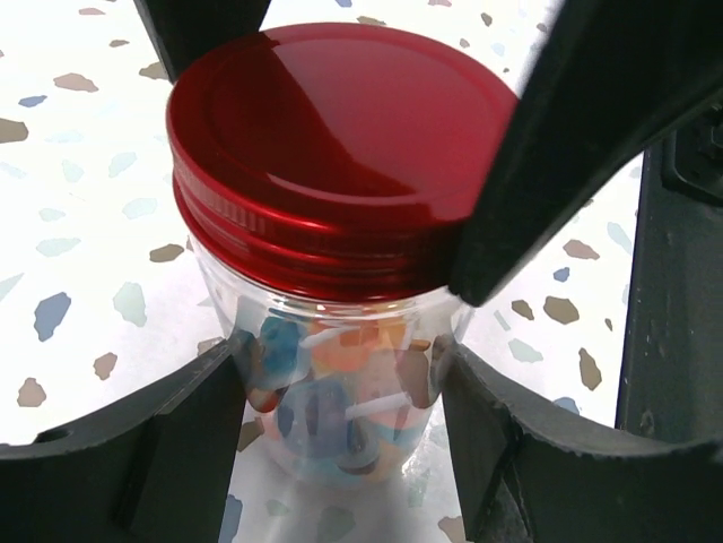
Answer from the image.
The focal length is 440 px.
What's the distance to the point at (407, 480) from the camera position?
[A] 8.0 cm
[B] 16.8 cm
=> [B]
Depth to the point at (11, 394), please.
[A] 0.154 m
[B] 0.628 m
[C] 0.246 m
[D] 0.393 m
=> [A]
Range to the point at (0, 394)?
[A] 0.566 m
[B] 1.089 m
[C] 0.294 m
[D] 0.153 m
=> [D]
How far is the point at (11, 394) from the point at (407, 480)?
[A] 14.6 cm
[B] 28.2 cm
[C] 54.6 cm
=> [A]
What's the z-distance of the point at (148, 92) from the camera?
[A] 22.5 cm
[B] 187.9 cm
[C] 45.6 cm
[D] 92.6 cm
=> [A]
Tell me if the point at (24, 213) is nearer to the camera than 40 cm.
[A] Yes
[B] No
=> [A]
